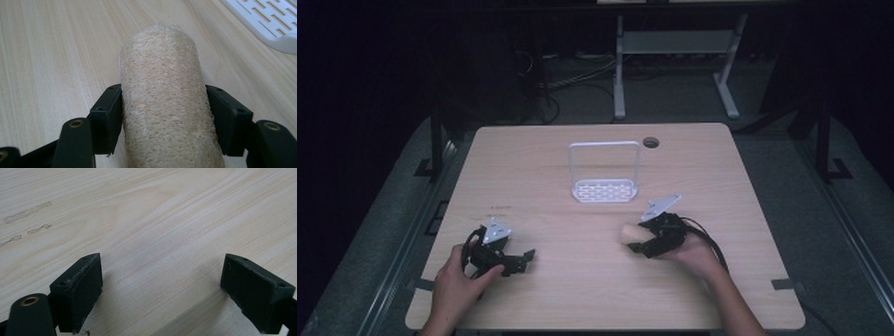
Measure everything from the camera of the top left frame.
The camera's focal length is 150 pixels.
range to the pale tan loofah sponge at pixel (x=165, y=101): 2.7 inches
depth diff the spot at pixel (x=131, y=20) - the spot at pixel (x=133, y=123): 3.2 inches
sensor-to-spot at pixel (x=189, y=161) distance: 2.4 inches
